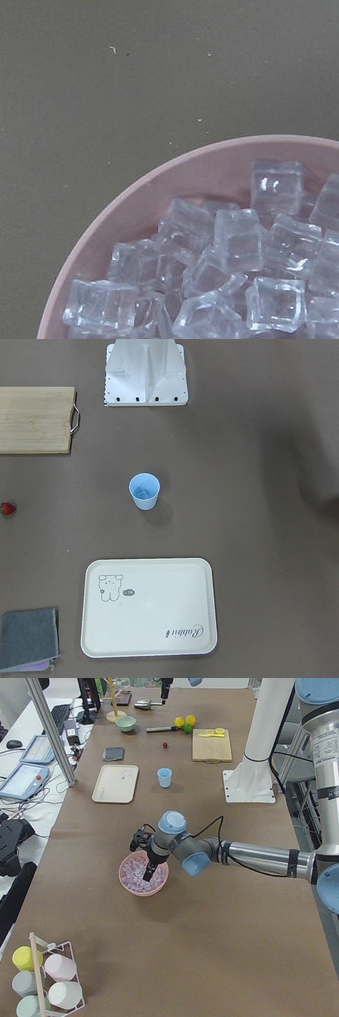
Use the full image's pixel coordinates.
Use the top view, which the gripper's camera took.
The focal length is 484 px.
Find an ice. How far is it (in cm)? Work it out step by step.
Location: (275, 305)
Endpoints: (246, 304), (305, 304)
Size in the image = 305 − 246 = 59 px
Physical size ≈ 2.7 cm
Distance from the camera = focal length × physical size ÷ size in the image = 484 × 2.7 ÷ 59 = 22.1 cm
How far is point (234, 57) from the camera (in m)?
0.34
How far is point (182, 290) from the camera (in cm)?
23.2
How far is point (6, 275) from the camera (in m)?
0.31
